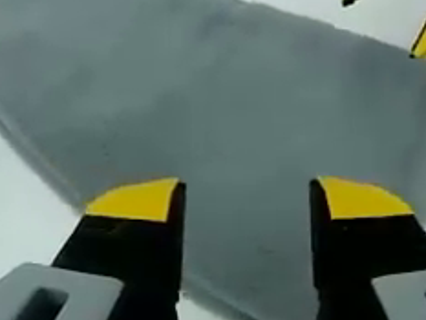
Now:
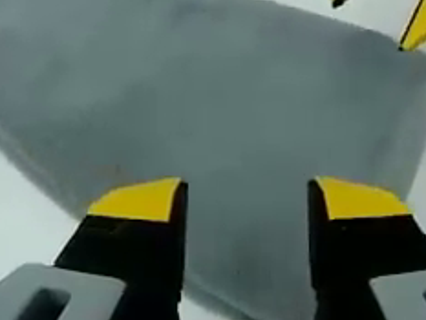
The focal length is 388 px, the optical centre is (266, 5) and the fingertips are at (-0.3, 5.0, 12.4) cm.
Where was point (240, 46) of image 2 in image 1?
[265, 58]
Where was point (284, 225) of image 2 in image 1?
[290, 230]
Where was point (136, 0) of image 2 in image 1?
[161, 9]
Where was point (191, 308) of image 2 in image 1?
[197, 312]
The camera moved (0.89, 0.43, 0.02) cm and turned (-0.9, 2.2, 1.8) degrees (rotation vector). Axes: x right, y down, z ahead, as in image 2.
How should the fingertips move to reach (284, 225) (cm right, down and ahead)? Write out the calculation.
In image 1: (290, 230)
Lens distortion: too large to triangulate
Depth by eye ≈ 16.3 cm
Right of the camera ≈ 0.8 cm
Down from the camera ≈ 10.5 cm
From the fingertips = (right, down, depth) - fingertips = (0.8, 10.5, 16.3) - (-0.3, 5.0, 12.4) = (1.1, 5.5, 3.9) cm
If I closed now, would that point be between the fingertips? no
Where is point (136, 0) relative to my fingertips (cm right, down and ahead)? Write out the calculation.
In image 1: (161, 9)
Lens distortion: small
Without the rotation = (161, 9) rotated by (0.9, -2.2, -1.8) degrees = (145, 6)
Disparity in x = 145 - 136 = 9 px, too small to triangulate
Depth by eye ≈ 29.7 cm
Right of the camera ≈ -10.4 cm
Down from the camera ≈ -0.3 cm
From the fingertips = (right, down, depth) - fingertips = (-10.4, -0.3, 29.7) - (-0.3, 5.0, 12.4) = (-10.1, -5.3, 17.3) cm
If I closed now, would that point be between the fingertips? no
